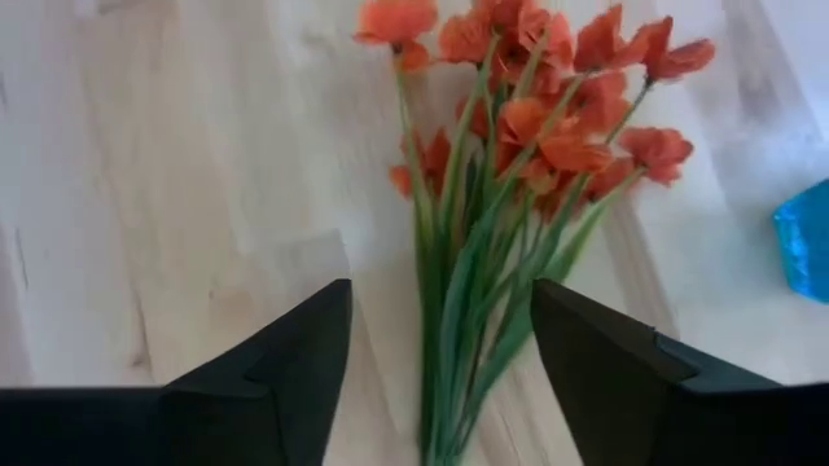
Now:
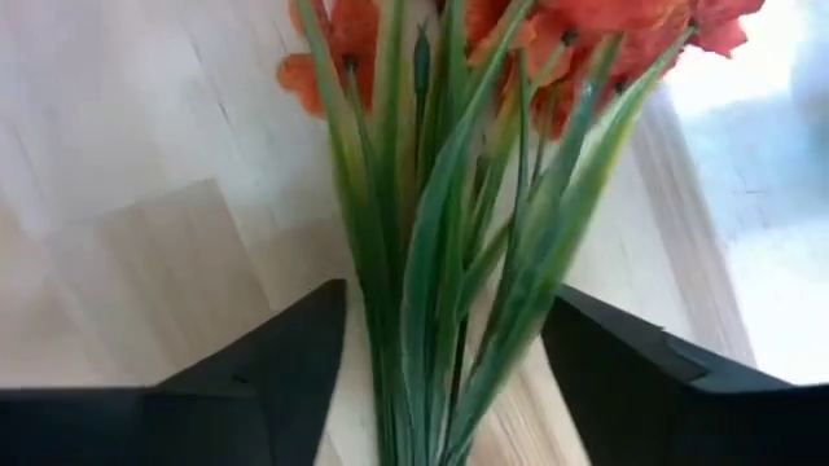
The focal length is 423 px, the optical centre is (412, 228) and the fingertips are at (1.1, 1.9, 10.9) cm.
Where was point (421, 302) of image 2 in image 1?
[455, 315]
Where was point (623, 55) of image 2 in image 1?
[594, 181]
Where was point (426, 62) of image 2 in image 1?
[473, 174]
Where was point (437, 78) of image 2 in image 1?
[477, 186]
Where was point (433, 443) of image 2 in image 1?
[454, 409]
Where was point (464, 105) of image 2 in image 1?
[490, 202]
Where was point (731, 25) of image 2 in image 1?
[669, 168]
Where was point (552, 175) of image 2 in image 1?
[543, 246]
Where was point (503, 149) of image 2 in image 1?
[514, 229]
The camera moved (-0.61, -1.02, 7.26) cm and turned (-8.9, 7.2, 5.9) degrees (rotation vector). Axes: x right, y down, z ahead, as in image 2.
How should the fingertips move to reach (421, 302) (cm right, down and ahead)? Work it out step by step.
Same point in image 1: (455, 315)
Lens distortion: small
Corrected for the turn = (455, 315) rotated by (8.9, -7.2, -5.9) degrees = (407, 246)
Parallax in y = 246 - 302 = -56 px
Pixels from centre = 246 - 228 = 18 px
Depth = (focal length * move down - pixels from centre * move ahead) / parallax = (423 * (-1.02) - 18 * 7.26) / (-56) = (-431.46 - 130.68) / (-56) = -562.14 / (-56) = 10.0 cm
Right of the camera = (x - centre x) * depth / focal length = (421 - 412) * 10.0 / 423 = 0.2 cm
Down from the camera = (y - centre y) * depth / focal length = (302 - 228) * 10.0 / 423 = 1.7 cm
Offset = (right, down, depth) - fingertips = (0.2, 1.7, 10.0) - (1.1, 1.9, 10.9) = (-0.9, -0.2, -0.9) cm
Would closing now pinch that exact spot? yes
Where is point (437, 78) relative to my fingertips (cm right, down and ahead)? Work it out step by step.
Same point in image 1: (477, 186)
Lens distortion: small
Corrected for the turn = (477, 186) rotated by (8.9, -7.2, -5.9) degrees = (416, 115)
Parallax in y = 115 - 78 = 37 px
Pixels from centre = 115 - 228 = -113 px
Depth = (focal length * move down - pixels from centre * move ahead) / parallax = (423 * (-1.02) - (-113) * 7.26) / 37 = (-431.46 - (-820.38)) / 37 = 388.92 / 37 = 10.5 cm
Right of the camera = (x - centre x) * depth / focal length = (437 - 412) * 10.5 / 423 = 0.6 cm
Down from the camera = (y - centre y) * depth / focal length = (78 - 228) * 10.5 / 423 = -3.7 cm
Offset = (right, down, depth) - fingertips = (0.6, -3.7, 10.5) - (1.1, 1.9, 10.9) = (-0.5, -5.6, -0.4) cm
Would closing now pinch that exact spot? no
